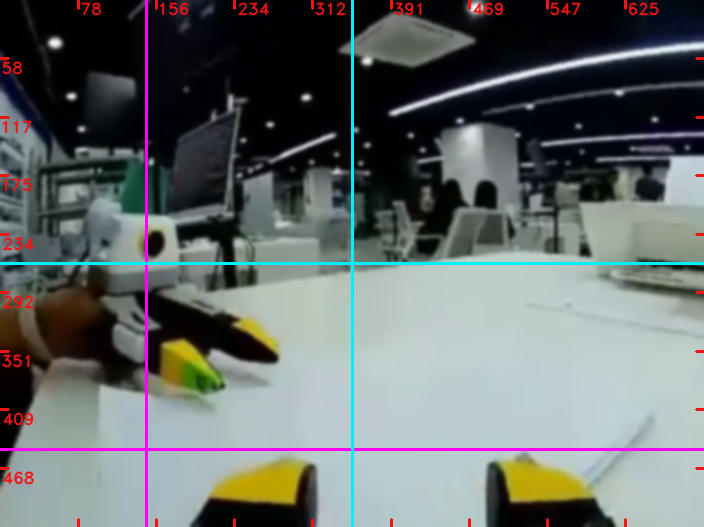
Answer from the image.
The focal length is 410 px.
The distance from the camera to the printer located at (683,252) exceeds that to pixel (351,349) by 16.1 centimetres.
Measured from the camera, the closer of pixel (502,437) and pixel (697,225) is pixel (502,437).
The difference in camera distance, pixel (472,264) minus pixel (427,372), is 62.7 centimetres.
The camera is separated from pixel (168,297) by 31.5 centimetres.
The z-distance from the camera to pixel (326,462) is 19.4 centimetres.
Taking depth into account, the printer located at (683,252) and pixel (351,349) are 62.1 centimetres apart.
